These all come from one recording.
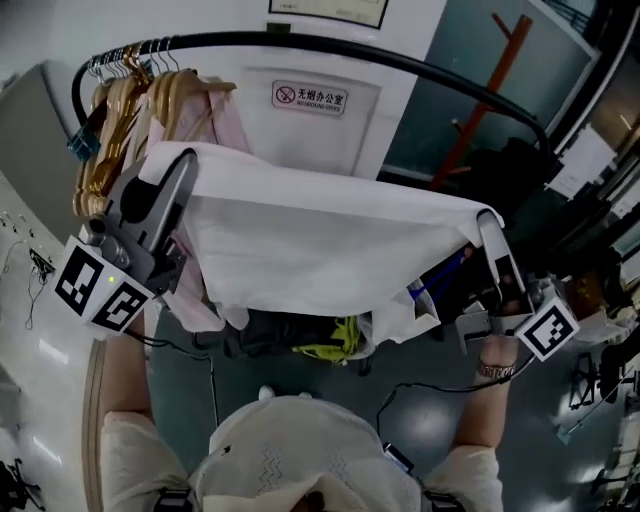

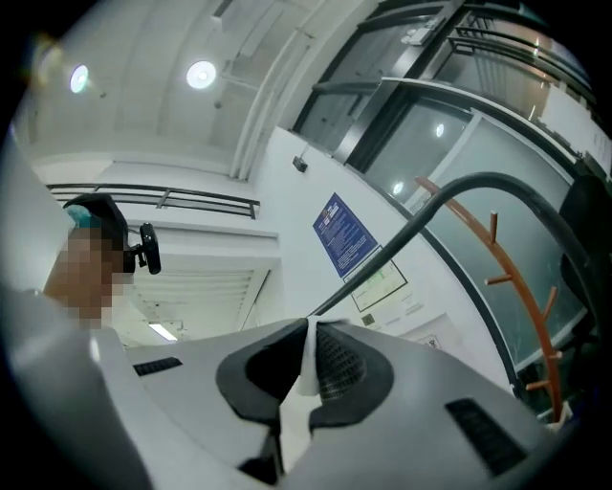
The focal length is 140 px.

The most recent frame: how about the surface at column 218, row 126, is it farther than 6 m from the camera No.
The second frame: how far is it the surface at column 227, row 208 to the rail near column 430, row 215 About 2.40 m.
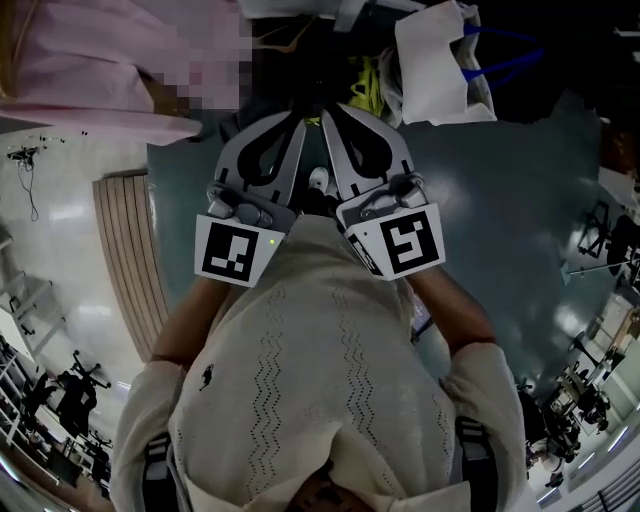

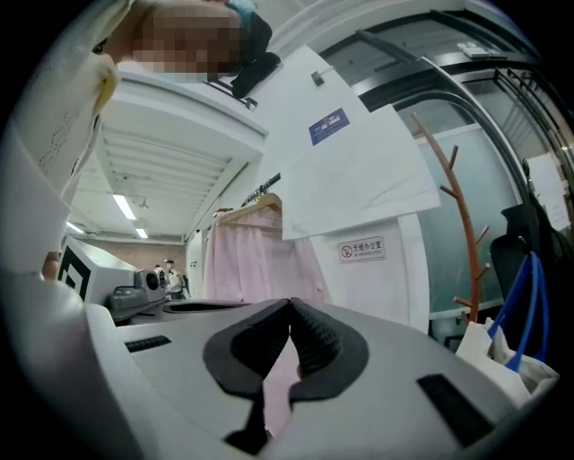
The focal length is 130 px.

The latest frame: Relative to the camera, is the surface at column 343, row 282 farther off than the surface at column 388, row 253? Yes.
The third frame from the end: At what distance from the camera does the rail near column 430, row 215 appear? About 0.18 m.
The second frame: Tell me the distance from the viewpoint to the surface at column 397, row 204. About 0.92 m.
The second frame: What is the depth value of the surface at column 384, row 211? About 0.63 m.
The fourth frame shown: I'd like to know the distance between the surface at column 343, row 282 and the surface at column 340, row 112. About 1.12 m.
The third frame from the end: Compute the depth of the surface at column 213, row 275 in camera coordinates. About 1.74 m.
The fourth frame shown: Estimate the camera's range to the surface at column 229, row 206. About 1.86 m.
